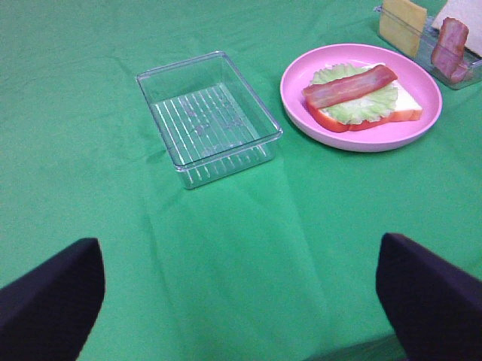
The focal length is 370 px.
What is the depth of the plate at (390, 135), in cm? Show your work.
Real size ≈ 20.5 cm
Opposite edges: (282, 97), (441, 97)
Apparent size = 441 - 282 = 159 px
Depth = focal length · real size / apparent size = 370 · 20.5 / 159 = 47.7 cm
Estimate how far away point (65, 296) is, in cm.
9.7
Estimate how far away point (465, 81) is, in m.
0.543
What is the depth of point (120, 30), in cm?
68.1
